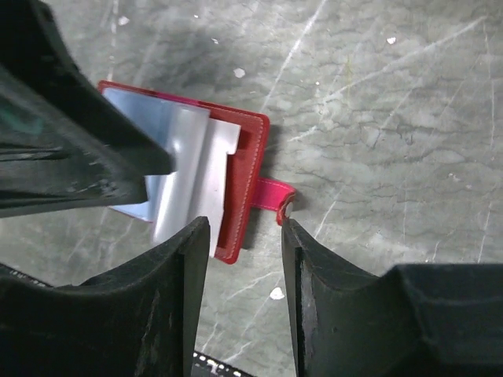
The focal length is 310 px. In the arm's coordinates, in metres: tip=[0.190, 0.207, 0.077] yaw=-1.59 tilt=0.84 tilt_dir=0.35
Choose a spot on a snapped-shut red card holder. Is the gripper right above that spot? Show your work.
Snapped-shut red card holder: pixel (247, 190)
Going straight down, the gripper lands at: (288, 201)
Gap right in the image: about -0.024 m
Gap up in the image: about 0.008 m
Image right, in the arm's axes = (cos(yaw), sin(yaw)) = (cos(-1.59), sin(-1.59)) = (-0.019, -1.000)
Image up, in the arm's axes = (-sin(yaw), cos(yaw)) = (1.000, -0.019)
Move = gap right * image right + gap up * image up = -0.024 * (-0.019, -1.000) + 0.008 * (1.000, -0.019) = (0.008, 0.024) m
New position = tip + move = (0.190, 0.207) + (0.008, 0.024) = (0.198, 0.231) m
Length of the move = sqrt(0.008^2 + 0.024^2) = 0.025 m
Lined up (within 0.02 m)? 0.025 >= 0.02, so no
